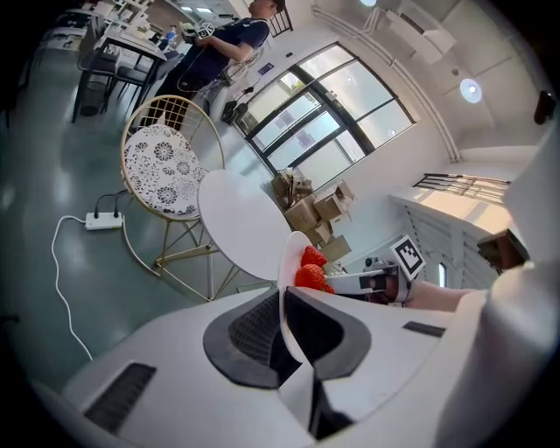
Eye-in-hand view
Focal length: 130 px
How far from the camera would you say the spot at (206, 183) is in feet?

About 1.2 feet.

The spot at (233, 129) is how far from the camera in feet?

The depth is 10.8 feet.

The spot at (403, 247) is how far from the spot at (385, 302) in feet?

Looks like 0.3 feet.

